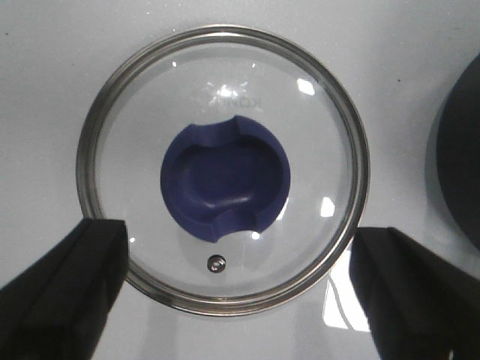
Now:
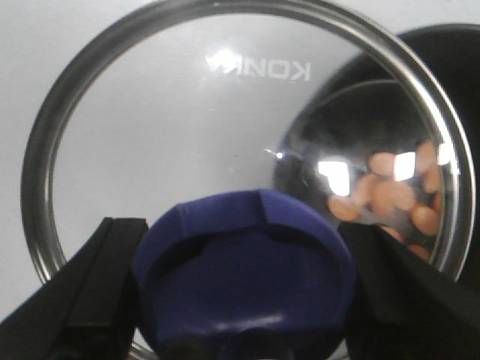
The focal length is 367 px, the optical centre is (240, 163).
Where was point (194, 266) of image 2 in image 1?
moved
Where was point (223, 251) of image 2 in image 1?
moved
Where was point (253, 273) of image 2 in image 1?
moved
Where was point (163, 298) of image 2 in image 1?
moved
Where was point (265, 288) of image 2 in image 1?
moved
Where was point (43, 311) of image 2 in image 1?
on the gripper
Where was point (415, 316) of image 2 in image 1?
on the gripper
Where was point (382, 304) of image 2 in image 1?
on the gripper
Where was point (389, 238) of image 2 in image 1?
on the gripper
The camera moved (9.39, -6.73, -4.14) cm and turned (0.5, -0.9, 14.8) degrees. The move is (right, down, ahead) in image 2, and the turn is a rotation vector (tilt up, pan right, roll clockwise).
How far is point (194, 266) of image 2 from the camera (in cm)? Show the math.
Match in image 1: it moved, so can't triangulate
Depth by eye ≈ 8.7 cm
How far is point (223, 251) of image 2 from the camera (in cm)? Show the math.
Match in image 1: it moved, so can't triangulate
Depth by eye ≈ 8.6 cm
